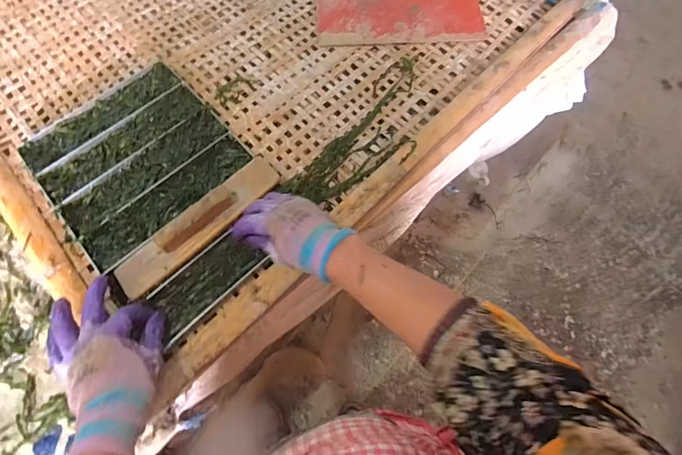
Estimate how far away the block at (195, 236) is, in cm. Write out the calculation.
Edges: (122, 289), (272, 167)
Actual span ≈ 24.0 cm
Span in pixels = √((272 − 122)² + (289 − 167)²) = 193 px
Focal length ≈ 390 px
Distance = focal length × actual span / span in pixels = 390 × 24.0 / 193 = 48.5 cm
